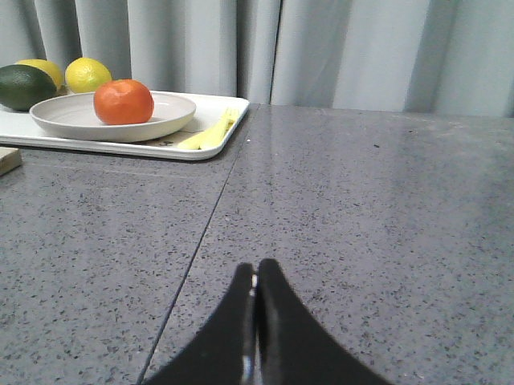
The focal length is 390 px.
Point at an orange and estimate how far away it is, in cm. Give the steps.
Pixel: (124, 102)
Edge pixels: (94, 102), (153, 102)
Span in pixels = 153 - 94 = 59 px
True span ≈ 6.9 cm
Depth = focal length · true span / span in pixels = 390 · 6.9 / 59 = 45.6 cm
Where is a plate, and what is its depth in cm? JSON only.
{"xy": [67, 116], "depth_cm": 53.2}
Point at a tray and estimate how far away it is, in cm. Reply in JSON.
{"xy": [213, 103], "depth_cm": 64.6}
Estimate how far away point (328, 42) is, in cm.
63.9
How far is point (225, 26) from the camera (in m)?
0.64
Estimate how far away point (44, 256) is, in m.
0.26
